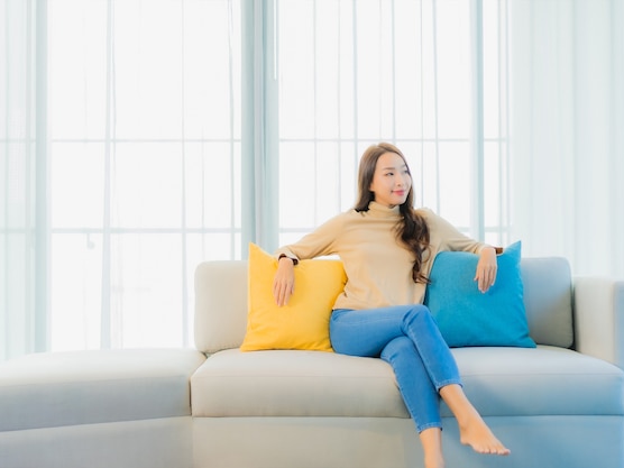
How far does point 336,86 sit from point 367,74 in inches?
7.3

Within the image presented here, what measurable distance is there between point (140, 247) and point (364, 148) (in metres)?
1.33

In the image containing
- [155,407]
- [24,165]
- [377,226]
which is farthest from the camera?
[24,165]

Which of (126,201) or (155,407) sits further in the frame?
(126,201)

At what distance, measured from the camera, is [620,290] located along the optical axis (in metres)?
2.31

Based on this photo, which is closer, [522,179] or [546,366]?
[546,366]

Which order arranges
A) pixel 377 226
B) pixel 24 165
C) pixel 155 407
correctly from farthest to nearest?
pixel 24 165 > pixel 377 226 > pixel 155 407

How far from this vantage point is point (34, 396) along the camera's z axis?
2.07m

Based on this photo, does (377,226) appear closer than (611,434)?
No

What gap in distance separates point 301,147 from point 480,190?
3.34ft

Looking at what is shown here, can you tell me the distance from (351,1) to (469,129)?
0.95m

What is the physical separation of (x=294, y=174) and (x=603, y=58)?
1788 millimetres

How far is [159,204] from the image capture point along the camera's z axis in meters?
3.41

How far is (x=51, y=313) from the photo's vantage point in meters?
3.42

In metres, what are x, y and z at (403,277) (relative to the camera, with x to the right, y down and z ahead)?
(0.37, 0.18, 2.56)

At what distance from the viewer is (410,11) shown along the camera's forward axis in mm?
3458

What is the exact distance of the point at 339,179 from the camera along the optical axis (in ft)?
11.3

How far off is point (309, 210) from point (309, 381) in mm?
1458

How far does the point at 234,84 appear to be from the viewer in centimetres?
342

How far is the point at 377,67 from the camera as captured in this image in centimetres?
345

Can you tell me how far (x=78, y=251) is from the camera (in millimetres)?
3422

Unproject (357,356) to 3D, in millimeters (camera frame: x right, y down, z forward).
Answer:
(170, 458, 2349)

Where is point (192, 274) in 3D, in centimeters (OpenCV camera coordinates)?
(-66, 22, 344)
